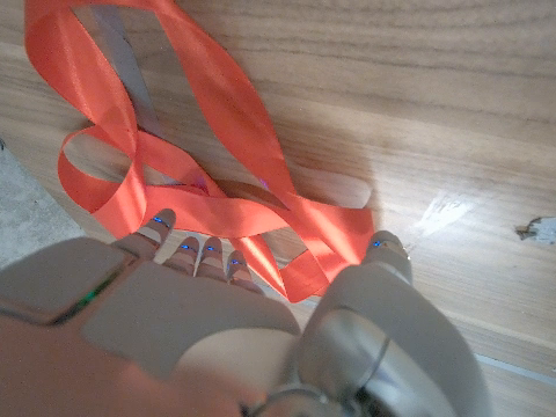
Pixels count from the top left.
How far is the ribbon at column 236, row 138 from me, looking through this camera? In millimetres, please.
156
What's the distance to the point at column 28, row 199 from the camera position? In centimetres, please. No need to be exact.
32
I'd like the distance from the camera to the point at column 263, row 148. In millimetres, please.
164
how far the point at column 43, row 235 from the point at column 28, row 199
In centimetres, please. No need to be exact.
6
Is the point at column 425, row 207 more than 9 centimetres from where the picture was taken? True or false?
true
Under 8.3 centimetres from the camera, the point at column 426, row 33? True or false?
false
